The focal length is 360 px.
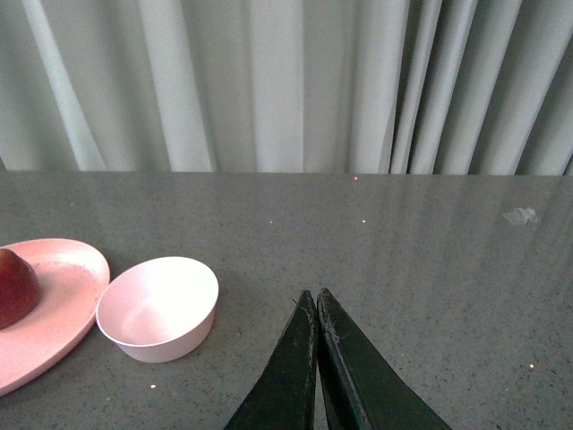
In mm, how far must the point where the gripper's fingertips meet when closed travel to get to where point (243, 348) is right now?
283

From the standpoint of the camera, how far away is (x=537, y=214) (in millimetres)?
573

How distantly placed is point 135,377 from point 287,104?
0.47 m

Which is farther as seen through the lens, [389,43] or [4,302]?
[389,43]

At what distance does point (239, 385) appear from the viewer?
1.062 ft

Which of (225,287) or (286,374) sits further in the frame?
(225,287)

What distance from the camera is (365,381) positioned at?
0.217 feet

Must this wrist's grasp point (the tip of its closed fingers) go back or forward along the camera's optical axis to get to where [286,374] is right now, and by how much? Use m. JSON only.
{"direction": "back", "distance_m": 0.033}

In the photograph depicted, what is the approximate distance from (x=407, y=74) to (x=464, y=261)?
0.32 metres

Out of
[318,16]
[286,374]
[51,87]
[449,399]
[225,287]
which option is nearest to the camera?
[286,374]

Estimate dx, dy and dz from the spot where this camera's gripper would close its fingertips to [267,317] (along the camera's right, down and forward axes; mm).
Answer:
(-29, 85, 290)

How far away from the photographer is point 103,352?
1.155 feet

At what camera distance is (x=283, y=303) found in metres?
0.41

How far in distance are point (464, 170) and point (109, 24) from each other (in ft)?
2.20

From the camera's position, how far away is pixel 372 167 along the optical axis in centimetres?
67.9

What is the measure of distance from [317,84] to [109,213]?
401mm

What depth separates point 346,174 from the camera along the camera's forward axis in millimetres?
703

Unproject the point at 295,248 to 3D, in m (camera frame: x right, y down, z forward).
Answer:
(0.011, 0.040, 0.494)

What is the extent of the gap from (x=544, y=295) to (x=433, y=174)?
13.14 inches

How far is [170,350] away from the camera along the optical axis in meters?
0.33

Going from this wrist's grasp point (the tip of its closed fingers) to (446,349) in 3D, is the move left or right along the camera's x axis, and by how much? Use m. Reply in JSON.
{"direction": "right", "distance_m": 0.153}

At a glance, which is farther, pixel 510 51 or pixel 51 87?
pixel 51 87

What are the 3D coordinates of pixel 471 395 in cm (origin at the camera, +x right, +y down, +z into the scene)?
(16.5, 15.8, 31.6)

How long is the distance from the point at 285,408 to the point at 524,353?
0.39m

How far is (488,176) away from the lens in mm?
693

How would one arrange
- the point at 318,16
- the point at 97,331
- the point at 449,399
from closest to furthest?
the point at 449,399, the point at 97,331, the point at 318,16

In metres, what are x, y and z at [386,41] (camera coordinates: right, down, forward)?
(0.152, -0.272, 0.542)
